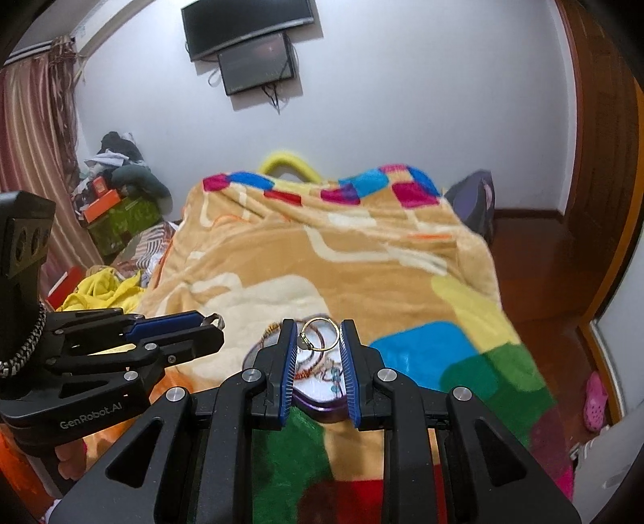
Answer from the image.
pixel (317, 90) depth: 108.6 cm
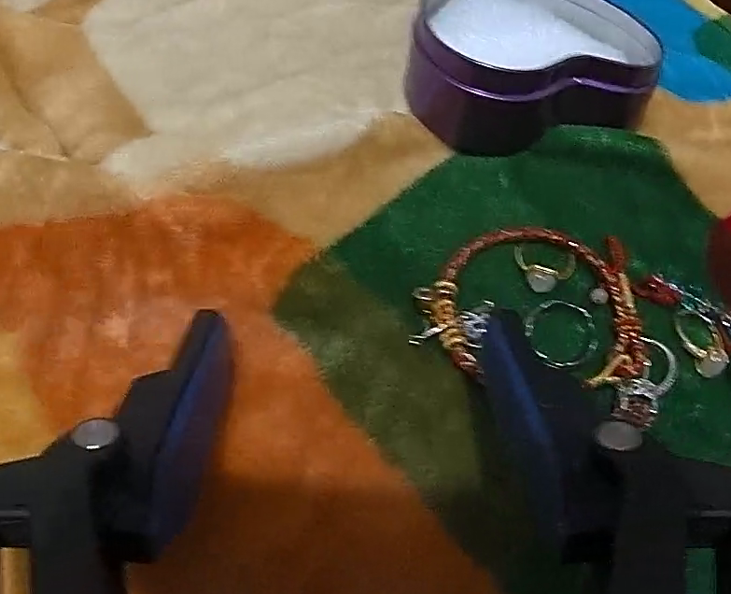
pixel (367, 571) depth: 11.1 cm
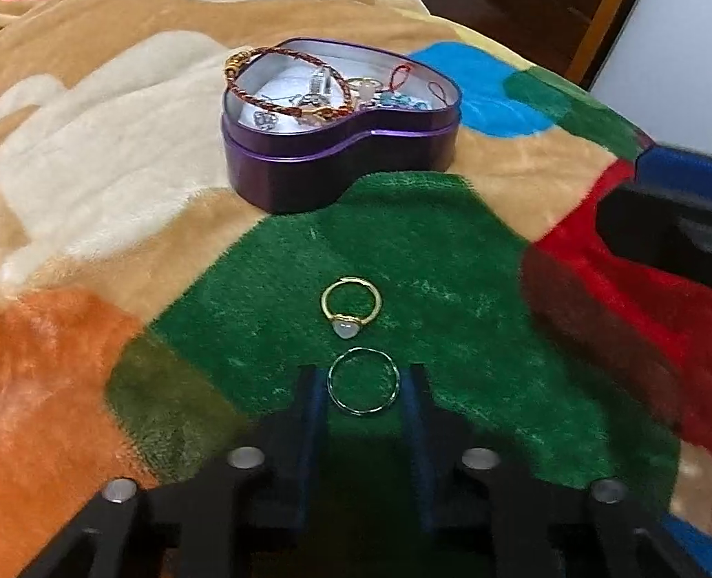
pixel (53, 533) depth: 6.8 cm
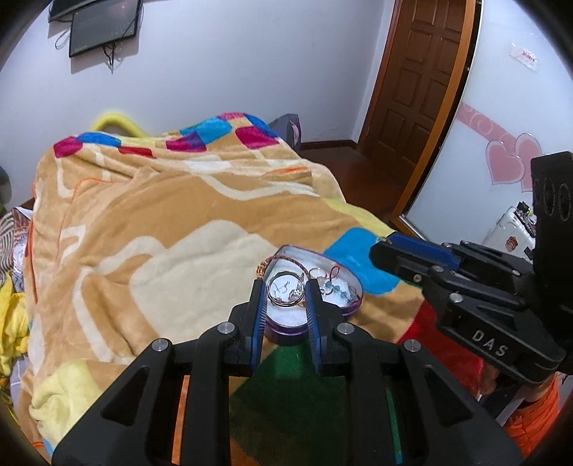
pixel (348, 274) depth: 21.5 cm
